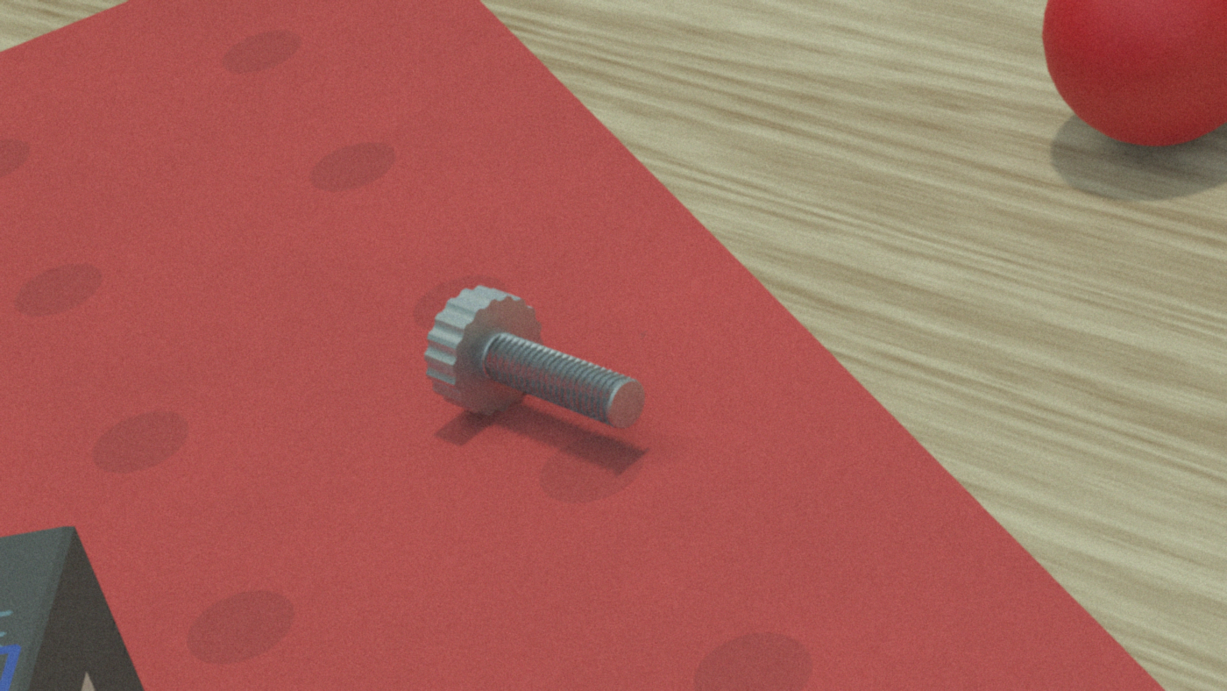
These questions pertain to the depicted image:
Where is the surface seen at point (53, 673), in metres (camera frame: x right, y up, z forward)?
(-0.061, -0.036, 0.319)

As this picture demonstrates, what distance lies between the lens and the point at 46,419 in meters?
0.488

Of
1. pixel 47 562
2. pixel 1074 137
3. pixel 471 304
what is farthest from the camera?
pixel 1074 137

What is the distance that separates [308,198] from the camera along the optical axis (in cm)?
52.9

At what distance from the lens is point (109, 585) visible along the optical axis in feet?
1.463

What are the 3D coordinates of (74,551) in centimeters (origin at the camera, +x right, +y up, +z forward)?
(-6.1, -2.3, 33.2)

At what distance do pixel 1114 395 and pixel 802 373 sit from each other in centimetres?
4.9

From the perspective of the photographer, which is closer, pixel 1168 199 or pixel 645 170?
pixel 1168 199

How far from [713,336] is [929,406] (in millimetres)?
42

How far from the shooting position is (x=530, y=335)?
0.459 meters

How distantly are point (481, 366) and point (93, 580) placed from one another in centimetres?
12.5

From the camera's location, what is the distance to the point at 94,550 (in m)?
0.454

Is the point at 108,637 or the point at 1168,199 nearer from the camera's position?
the point at 108,637

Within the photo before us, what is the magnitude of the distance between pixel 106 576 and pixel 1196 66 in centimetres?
18.6

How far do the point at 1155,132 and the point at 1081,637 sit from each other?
0.111 m

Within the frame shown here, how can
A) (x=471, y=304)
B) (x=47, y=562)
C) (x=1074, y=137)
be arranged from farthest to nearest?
(x=1074, y=137) > (x=471, y=304) > (x=47, y=562)

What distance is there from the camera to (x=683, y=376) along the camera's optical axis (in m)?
0.456

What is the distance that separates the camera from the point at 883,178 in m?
0.491

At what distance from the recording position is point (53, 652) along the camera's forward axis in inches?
12.61

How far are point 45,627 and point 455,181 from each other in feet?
0.701

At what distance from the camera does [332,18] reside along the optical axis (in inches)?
23.06

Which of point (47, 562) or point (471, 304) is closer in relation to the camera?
point (47, 562)

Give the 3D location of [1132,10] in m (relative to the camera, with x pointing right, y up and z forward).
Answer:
(0.081, 0.052, 0.457)
